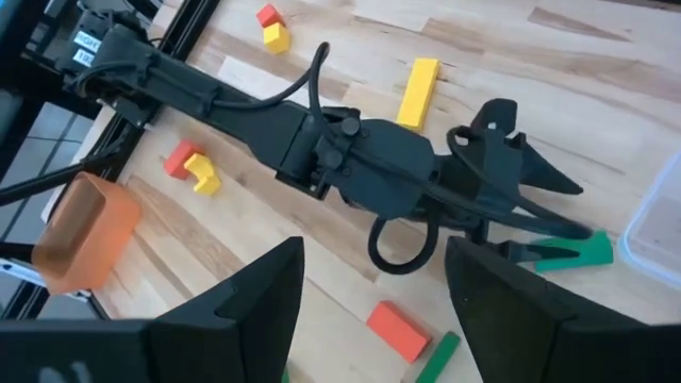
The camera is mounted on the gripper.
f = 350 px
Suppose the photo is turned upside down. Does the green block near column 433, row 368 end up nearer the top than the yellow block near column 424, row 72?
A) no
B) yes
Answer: B
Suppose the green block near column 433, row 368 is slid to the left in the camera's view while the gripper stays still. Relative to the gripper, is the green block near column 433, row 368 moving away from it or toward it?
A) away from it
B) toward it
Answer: B
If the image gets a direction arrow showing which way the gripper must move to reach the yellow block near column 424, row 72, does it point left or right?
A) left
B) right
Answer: B
